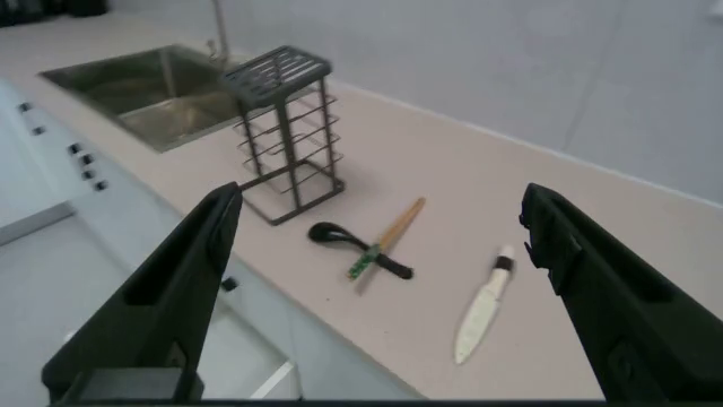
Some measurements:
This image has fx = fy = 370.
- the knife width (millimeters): 31
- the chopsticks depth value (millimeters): 527
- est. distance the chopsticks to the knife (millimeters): 159
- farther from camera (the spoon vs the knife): spoon
